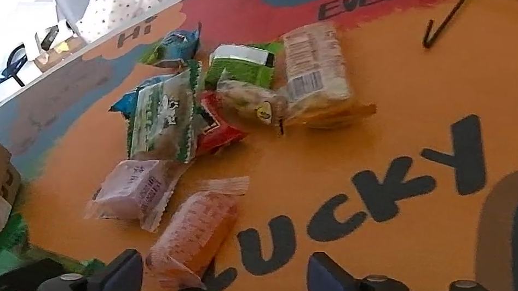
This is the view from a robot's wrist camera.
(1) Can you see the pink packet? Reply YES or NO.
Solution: YES
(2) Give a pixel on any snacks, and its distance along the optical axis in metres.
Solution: column 237, row 89, 0.26 m
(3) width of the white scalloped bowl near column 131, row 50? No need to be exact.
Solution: I can't see the white scalloped bowl here.
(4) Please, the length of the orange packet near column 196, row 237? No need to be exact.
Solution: 0.07 m
